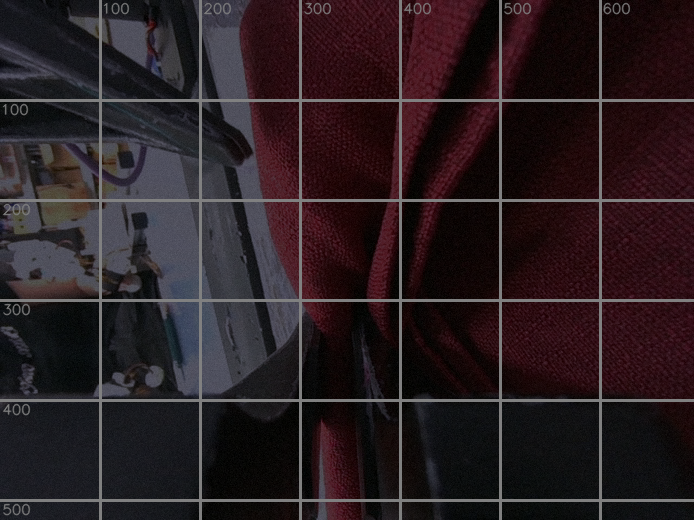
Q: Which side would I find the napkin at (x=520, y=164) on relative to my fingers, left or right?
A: right
